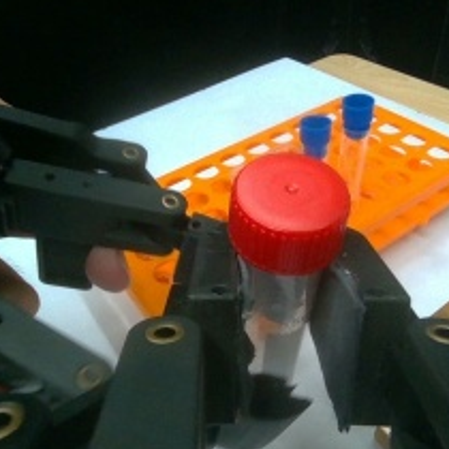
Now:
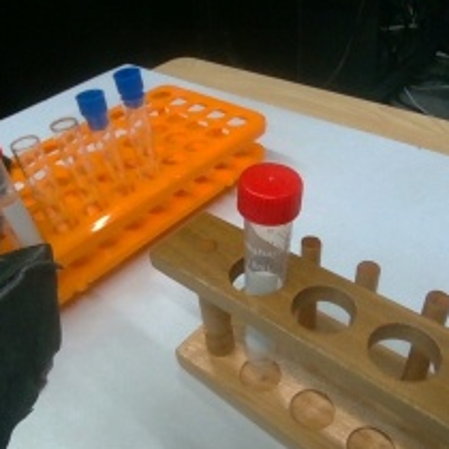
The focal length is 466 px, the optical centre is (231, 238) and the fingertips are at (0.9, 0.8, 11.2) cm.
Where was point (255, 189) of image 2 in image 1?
out of view
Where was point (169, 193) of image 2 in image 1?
[368, 232]
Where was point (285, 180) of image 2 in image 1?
out of view
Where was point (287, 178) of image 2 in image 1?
out of view
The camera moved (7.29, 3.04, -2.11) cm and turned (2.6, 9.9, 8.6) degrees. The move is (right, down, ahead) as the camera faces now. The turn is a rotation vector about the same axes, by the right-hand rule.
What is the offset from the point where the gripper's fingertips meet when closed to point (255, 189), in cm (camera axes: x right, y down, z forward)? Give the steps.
Match in image 1: out of view, so can't triangulate
Depth: about 14.3 cm
Right of the camera = (x - centre x) * depth / focal length = (255 - 231) * 14.3 / 466 = 0.7 cm
Down from the camera = (y - centre y) * depth / focal length = (189 - 238) * 14.3 / 466 = -1.5 cm
Offset = (right, down, depth) - fingertips = (0.7, -1.5, 14.3) - (0.9, 0.8, 11.2) = (-0.2, -2.3, 3.1) cm
Would the fingertips close on that exact spot? no
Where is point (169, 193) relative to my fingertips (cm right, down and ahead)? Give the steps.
Match in image 1: (368, 232)
Lens distortion: small
With the camera's turn undone = (368, 232) rotated by (-2.6, -9.9, -8.6) degrees = (283, 239)
Disparity in x = 283 - 169 = 114 px
Pixels from centre = 283 - 231 = 52 px
Depth = (focal length * move right - pixels from centre * move ahead) / disparity = (466 * 7.29 - 52 * (-2.11)) / 114 = (3397.14 - (-109.72)) / 114 = 3506.86 / 114 = 30.8 cm
Right of the camera = (x - centre x) * depth / focal length = (169 - 231) * 30.8 / 466 = -4.1 cm
Down from the camera = (y - centre y) * depth / focal length = (193 - 238) * 30.8 / 466 = -3.0 cm
Offset = (right, down, depth) - fingertips = (-4.1, -3.0, 30.8) - (0.9, 0.8, 11.2) = (-5.0, -3.8, 19.6) cm
Would the fingertips close on that exact spot? no
